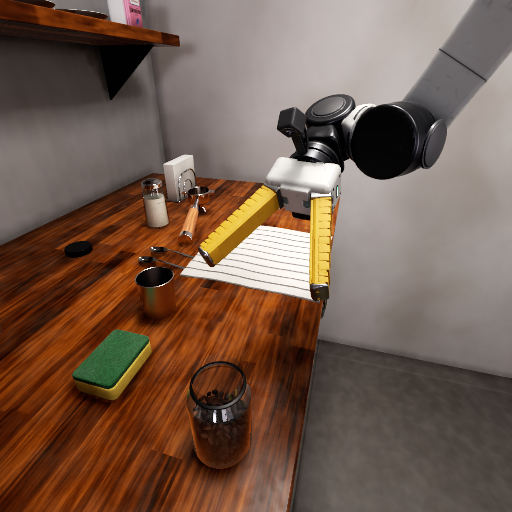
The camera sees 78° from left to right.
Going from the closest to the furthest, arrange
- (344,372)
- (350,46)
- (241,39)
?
(350,46), (241,39), (344,372)

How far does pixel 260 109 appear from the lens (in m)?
1.254

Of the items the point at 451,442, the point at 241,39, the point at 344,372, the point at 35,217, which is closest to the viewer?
the point at 35,217

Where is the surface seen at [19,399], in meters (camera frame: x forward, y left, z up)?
(0.425, 0.321, -0.195)

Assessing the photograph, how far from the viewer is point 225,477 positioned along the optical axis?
34.5 cm

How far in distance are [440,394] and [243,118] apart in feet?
4.991

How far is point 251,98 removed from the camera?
4.080 feet

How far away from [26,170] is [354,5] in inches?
44.12

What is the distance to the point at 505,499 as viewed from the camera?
109.6 centimetres

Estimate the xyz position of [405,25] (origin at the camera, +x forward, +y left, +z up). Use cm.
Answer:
(101.0, -48.2, 74.3)

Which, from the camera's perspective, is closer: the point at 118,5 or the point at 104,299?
the point at 104,299

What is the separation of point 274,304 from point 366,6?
1.041 m

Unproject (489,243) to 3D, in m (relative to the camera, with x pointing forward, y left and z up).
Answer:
(1.260, -0.939, 0.050)

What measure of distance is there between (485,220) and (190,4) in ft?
4.529

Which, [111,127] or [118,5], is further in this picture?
[111,127]

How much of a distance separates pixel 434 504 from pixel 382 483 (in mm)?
170

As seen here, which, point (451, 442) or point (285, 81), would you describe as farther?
point (451, 442)

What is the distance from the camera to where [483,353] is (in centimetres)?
151.0

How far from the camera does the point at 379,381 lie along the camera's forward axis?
1.515 m

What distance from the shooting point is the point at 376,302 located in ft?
5.043

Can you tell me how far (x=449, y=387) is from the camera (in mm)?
1488

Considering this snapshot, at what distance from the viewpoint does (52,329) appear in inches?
21.32

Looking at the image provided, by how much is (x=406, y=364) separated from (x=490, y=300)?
0.500 metres
